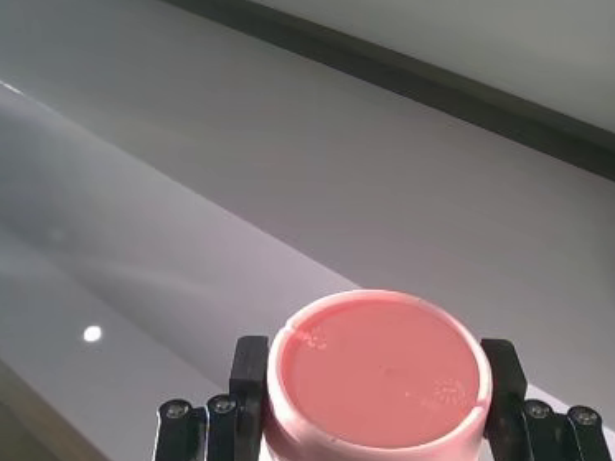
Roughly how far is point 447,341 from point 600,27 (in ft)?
2.341

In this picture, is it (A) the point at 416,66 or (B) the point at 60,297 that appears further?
(B) the point at 60,297

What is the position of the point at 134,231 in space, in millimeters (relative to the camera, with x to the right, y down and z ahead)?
(-291, 3, 1110)

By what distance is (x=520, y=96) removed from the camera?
898mm

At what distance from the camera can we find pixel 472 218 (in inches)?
32.39

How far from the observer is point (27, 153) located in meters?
1.246

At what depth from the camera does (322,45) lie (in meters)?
1.192

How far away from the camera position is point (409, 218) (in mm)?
828

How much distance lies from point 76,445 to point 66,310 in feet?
1.102

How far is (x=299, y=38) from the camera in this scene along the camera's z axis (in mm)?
1211

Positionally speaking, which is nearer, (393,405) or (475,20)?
(393,405)

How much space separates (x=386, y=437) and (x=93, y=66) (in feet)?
3.749

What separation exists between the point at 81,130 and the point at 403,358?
951 millimetres

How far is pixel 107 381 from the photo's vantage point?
1.331 metres

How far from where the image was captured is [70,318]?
4.804ft

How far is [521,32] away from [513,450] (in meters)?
0.786

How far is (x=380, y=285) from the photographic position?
0.744 metres

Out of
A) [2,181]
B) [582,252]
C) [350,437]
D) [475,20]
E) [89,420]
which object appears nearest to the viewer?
[350,437]

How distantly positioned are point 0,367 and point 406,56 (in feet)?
3.575

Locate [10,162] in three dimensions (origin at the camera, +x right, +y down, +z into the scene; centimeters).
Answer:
(-59.2, -13.5, 132.8)

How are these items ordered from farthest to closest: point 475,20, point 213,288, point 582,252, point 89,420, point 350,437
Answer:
1. point 89,420
2. point 213,288
3. point 475,20
4. point 582,252
5. point 350,437

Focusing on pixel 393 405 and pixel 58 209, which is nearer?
pixel 393 405

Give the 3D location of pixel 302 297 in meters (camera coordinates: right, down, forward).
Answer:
(-0.006, 0.088, 0.845)
